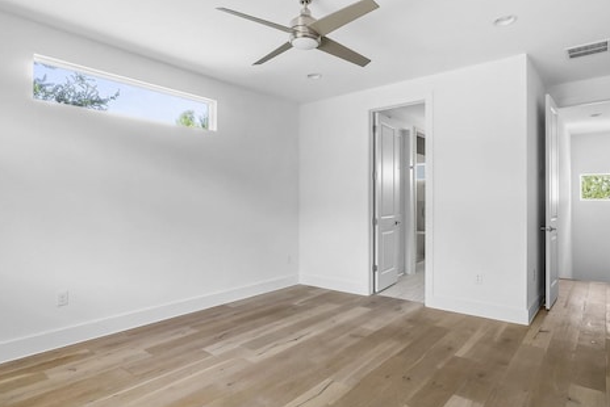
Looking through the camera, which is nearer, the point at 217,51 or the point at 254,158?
the point at 217,51

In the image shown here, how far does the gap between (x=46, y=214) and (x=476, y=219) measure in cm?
410

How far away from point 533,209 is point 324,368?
2.85m

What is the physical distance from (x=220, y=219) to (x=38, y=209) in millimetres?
1807

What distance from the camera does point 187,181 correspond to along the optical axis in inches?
164

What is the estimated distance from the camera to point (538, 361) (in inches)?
108

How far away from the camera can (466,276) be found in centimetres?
396

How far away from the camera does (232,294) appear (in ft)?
15.1

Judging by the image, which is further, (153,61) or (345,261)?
(345,261)

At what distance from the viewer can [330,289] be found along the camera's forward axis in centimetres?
515

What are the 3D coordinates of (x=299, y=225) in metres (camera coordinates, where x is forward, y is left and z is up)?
(5.55, 0.08, -0.33)

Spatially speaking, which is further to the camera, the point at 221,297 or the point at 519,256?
the point at 221,297

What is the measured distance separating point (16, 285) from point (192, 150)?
2.03 meters

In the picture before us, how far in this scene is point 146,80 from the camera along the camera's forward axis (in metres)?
3.84

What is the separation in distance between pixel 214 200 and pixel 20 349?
7.30ft

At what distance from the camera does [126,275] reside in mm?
3664

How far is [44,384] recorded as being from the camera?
258 cm

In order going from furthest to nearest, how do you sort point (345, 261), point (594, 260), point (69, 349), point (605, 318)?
point (594, 260) → point (345, 261) → point (605, 318) → point (69, 349)

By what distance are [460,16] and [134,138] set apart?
10.4ft

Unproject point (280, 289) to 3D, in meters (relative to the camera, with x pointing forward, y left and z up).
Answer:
(5.18, 0.34, -1.22)

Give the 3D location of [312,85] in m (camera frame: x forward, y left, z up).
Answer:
(4.67, -0.10, 1.49)

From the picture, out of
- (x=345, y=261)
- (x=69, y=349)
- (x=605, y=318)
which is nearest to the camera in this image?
(x=69, y=349)

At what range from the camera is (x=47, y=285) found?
316 cm
